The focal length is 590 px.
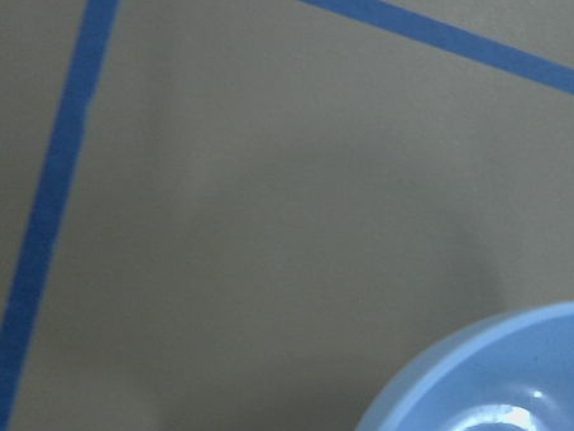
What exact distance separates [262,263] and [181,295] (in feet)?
0.102

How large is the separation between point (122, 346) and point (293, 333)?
6.1cm

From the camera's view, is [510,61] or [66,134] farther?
[510,61]

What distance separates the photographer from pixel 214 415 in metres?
0.208

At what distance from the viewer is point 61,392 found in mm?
196

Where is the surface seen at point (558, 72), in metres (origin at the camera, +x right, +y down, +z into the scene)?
(0.111, -0.058, 0.243)

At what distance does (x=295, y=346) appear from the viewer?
215 millimetres

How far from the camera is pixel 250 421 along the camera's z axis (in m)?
0.211

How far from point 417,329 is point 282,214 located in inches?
2.75

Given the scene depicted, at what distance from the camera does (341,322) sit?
0.720 ft

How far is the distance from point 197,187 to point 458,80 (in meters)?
0.110

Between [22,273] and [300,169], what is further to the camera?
[300,169]

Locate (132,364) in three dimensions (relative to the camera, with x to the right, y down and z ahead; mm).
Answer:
(-54, 52, 202)

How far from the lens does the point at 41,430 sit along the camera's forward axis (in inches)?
7.65

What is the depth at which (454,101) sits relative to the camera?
23.2 cm

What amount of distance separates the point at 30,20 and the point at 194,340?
12.1 centimetres

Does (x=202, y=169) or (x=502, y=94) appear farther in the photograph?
(x=502, y=94)

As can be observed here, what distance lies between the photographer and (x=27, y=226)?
19.5 cm

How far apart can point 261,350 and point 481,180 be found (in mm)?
109

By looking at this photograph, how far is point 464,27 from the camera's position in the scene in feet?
0.767

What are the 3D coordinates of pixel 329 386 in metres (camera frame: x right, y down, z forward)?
(0.016, 0.064, 0.218)
